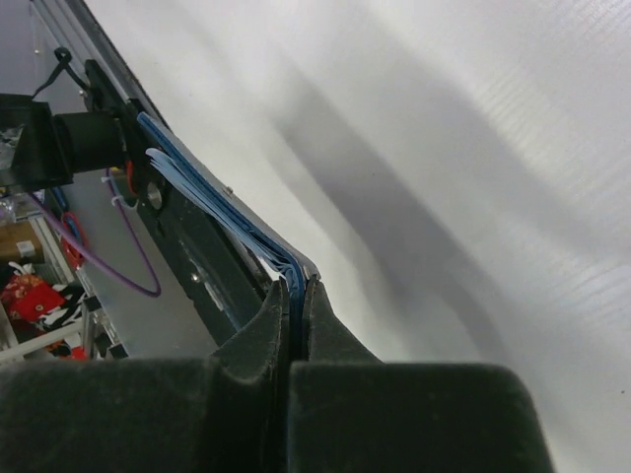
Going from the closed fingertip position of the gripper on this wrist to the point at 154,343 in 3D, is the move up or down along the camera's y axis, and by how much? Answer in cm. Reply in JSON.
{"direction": "down", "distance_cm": 14.5}

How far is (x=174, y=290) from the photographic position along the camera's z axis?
48.0 cm

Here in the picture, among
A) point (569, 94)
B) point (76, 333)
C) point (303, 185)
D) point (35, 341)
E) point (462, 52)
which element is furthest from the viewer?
point (76, 333)

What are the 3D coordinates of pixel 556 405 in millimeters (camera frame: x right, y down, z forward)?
(117, 82, 187)

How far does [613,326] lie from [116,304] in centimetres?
72.9

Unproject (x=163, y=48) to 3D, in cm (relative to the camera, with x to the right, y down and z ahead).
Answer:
(-13.7, -16.8, 33.8)

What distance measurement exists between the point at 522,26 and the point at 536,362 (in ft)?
0.497

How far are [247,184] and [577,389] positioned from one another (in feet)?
0.813

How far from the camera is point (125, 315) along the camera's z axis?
0.673 m

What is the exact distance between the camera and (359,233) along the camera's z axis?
24.3 centimetres

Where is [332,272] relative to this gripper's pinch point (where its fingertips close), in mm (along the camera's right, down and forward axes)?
(16, 4, 122)

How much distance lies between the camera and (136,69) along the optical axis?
0.383 meters

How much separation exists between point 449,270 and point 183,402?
19.2cm

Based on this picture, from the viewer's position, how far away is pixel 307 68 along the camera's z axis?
0.764 ft

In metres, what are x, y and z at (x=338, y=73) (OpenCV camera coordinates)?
(0.012, -0.094, 0.219)

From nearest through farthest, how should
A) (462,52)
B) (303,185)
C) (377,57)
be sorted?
1. (462,52)
2. (377,57)
3. (303,185)

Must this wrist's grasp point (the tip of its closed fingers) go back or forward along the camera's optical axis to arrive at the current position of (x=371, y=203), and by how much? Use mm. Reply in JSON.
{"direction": "forward", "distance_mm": 80}

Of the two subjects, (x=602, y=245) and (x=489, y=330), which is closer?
(x=602, y=245)

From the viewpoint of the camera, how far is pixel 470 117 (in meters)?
0.176

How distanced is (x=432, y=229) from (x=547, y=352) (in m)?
0.080

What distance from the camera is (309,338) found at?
0.090 m

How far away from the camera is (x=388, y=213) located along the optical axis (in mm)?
223

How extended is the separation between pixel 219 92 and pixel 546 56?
0.228m

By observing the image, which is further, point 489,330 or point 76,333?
point 76,333

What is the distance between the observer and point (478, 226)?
0.188m

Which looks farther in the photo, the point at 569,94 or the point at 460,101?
the point at 460,101

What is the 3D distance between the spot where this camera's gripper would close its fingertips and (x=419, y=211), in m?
0.092
